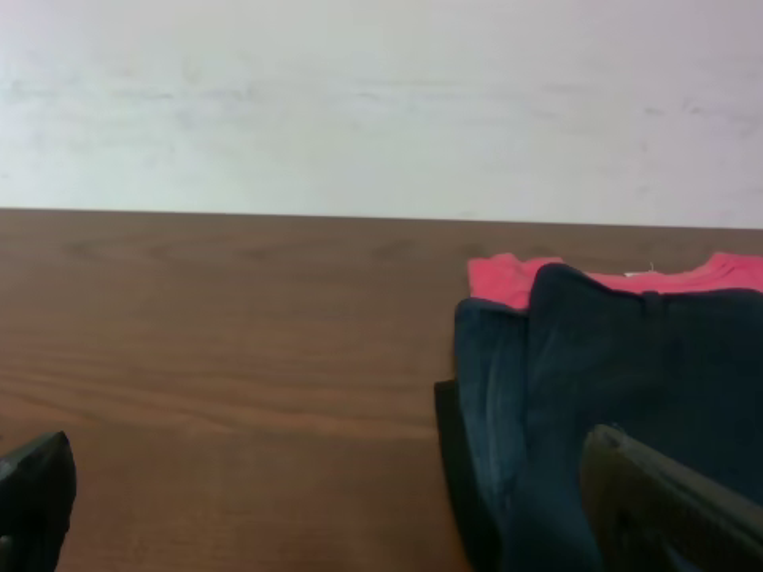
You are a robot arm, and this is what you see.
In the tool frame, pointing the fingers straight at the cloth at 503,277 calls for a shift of 15 cm right and 10 cm down.
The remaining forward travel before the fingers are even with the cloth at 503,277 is 32 cm.
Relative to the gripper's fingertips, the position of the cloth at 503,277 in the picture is higher.
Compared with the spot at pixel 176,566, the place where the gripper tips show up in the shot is higher.
